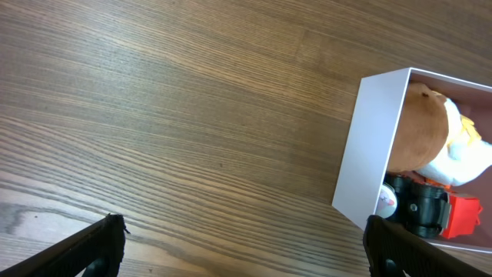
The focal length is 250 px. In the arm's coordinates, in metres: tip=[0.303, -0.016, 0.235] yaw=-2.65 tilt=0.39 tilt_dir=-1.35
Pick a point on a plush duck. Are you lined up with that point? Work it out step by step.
Plush duck: pixel (462, 161)
Spot straight below the gripper: (226, 148)
Error right in the picture ≈ 0.294 m
Error up in the picture ≈ -0.010 m
Picture right, in the arm's axes = (cos(yaw), sin(yaw)) = (cos(-2.65), sin(-2.65)) = (-0.882, -0.472)
Picture up, in the arm's axes = (-sin(yaw), cos(yaw)) = (0.472, -0.882)
Move = error right × picture right + error up × picture up = 0.294 × (-0.882, -0.472) + (-0.010) × (0.472, -0.882) = (-0.264, -0.130) m
Target = tip + move = (0.303, -0.016) + (-0.264, -0.130) = (0.039, -0.146) m
Distance to move = √((-0.264)² + (-0.130)²) = 0.294 m
Lined up (within 0.02 m)? 0.294 ≥ 0.02, so no
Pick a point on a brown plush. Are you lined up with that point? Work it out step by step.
Brown plush: pixel (420, 137)
Spot straight below the gripper: (226, 148)
Error right in the picture ≈ 0.218 m
Error up in the picture ≈ 0.022 m
Picture right, in the arm's axes = (cos(yaw), sin(yaw)) = (cos(-2.65), sin(-2.65)) = (-0.882, -0.472)
Picture up, in the arm's axes = (-sin(yaw), cos(yaw)) = (0.472, -0.882)
Move = error right × picture right + error up × picture up = 0.218 × (-0.882, -0.472) + 0.022 × (0.472, -0.882) = (-0.182, -0.122) m
Target = tip + move = (0.303, -0.016) + (-0.182, -0.122) = (0.121, -0.138) m
Distance to move = √((-0.182)² + (-0.122)²) = 0.219 m
Lined up (within 0.02 m)? 0.219 ≥ 0.02, so no
